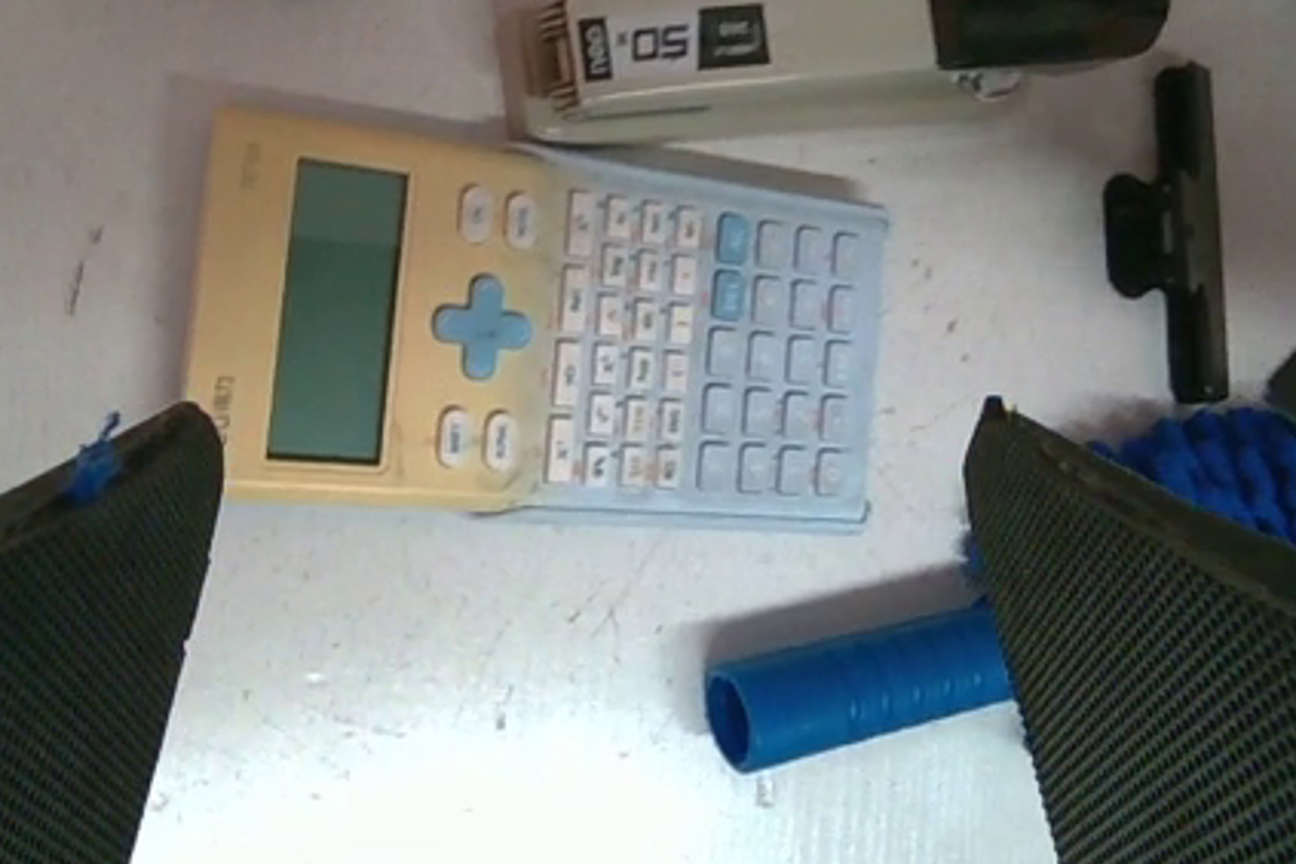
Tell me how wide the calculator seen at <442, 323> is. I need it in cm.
7.7

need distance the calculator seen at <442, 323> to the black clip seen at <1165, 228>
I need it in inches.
8.5

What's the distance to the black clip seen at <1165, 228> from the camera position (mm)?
341

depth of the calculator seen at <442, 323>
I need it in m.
0.247

